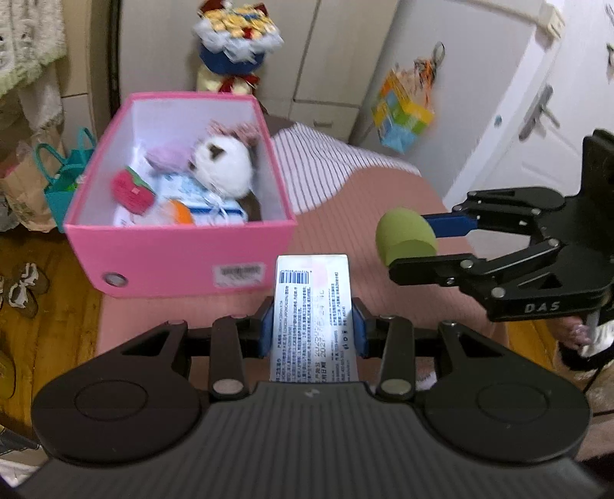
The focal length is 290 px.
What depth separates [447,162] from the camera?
83.3 cm

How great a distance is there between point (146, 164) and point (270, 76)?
2.583 ft

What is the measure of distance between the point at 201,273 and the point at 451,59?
982mm

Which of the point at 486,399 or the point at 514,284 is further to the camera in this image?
the point at 514,284

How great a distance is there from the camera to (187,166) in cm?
34.6

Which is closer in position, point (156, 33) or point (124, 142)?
point (124, 142)

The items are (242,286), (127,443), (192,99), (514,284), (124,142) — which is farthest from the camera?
(192,99)

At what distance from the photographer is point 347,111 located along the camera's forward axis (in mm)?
1250

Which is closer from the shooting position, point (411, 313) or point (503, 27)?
point (411, 313)

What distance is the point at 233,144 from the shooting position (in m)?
0.340

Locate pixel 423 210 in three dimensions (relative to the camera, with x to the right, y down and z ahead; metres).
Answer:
(0.220, -0.050, 0.524)

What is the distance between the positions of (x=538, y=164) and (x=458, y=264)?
1.079 metres

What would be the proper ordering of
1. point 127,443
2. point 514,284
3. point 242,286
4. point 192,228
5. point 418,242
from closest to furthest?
point 127,443 → point 514,284 → point 418,242 → point 192,228 → point 242,286

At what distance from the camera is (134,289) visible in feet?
0.811

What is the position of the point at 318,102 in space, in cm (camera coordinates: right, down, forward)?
(3.8, -58.7, 115.8)

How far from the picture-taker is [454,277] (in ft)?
0.497

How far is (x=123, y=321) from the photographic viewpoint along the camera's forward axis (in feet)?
0.794

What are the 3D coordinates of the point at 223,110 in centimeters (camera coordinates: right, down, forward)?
(-13.7, -20.1, 41.1)

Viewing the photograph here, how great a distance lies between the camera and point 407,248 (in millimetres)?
171

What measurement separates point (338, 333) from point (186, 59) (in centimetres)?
105.0

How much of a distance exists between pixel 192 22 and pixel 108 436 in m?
1.074

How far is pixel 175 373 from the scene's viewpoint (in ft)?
0.202

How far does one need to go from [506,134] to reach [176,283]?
0.934 m
